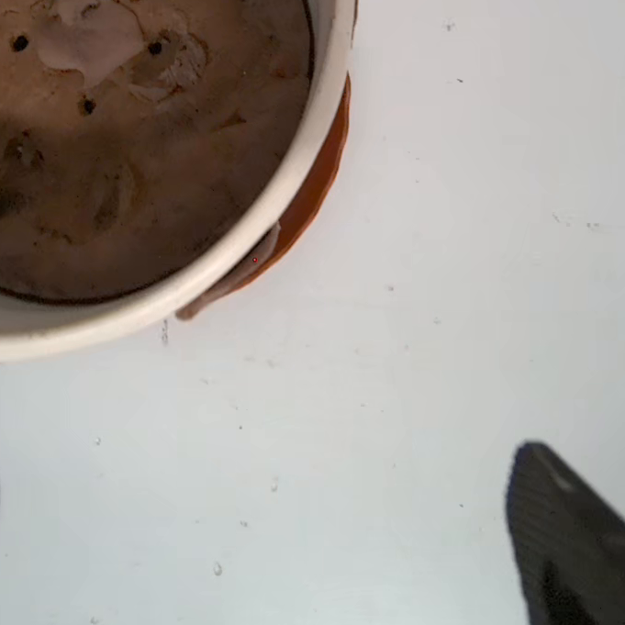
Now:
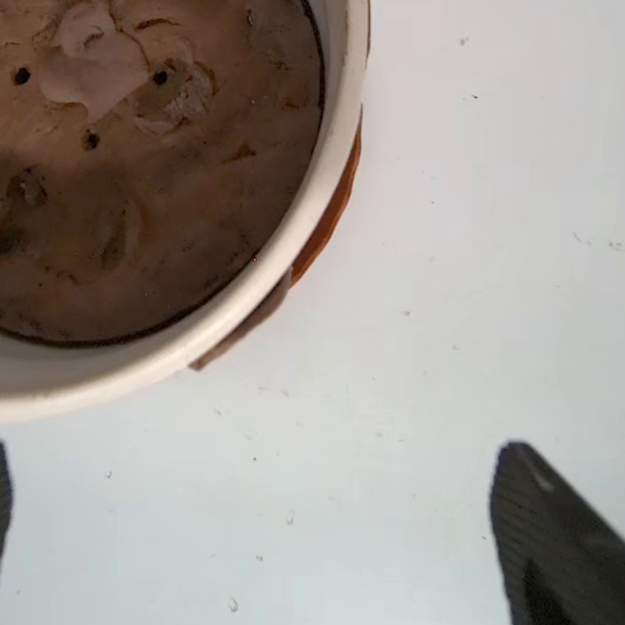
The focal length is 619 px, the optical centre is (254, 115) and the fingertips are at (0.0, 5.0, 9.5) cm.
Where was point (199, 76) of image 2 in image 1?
[193, 46]
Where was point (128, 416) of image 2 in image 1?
[119, 382]
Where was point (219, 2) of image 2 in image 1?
out of view
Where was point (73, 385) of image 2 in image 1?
[68, 327]
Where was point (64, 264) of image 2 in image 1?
[59, 225]
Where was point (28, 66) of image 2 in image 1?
[27, 34]
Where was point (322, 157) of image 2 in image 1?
[309, 118]
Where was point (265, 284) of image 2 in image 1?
[250, 237]
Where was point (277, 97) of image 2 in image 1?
[268, 68]
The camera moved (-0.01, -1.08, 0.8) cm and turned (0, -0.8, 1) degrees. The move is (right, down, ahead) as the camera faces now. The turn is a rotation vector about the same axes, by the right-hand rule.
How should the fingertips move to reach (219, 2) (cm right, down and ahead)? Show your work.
Match in image 1: out of view, so can't triangulate
Estimated depth ≈ 24.2 cm
Right of the camera ≈ -1.3 cm
Down from the camera ≈ -4.1 cm
From the fingertips = (right, down, depth) - fingertips = (-1.3, -4.1, 24.2) - (0.0, 5.0, 9.5) = (-1.3, -9.1, 14.7) cm
Between the fingers? no
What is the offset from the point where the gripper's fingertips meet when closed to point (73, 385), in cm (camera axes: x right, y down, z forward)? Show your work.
Match in image 1: (68, 327)
Lens distortion: small
Corrected for the turn = (68, 327) rotated by (0, 0.8, -1) degrees = (81, 329)
Parallax in y = 329 - 385 = -56 px
Pixels from centre = 329 - 115 = 214 px
Depth = (focal length × move down - pixels from centre × move ahead) / parallax = (619 × (-1.08) - 214 × 0.8) / (-56) = (-668.52 - 171.2) / (-56) = -839.72 / (-56) = 15.0 cm
Right of the camera ≈ -4.4 cm
Down from the camera ≈ 6.1 cm
From the fingertips = (right, down, depth) - fingertips = (-4.4, 6.1, 15.0) - (0.0, 5.0, 9.5) = (-4.4, 1.1, 5.5) cm
Between the fingers? no
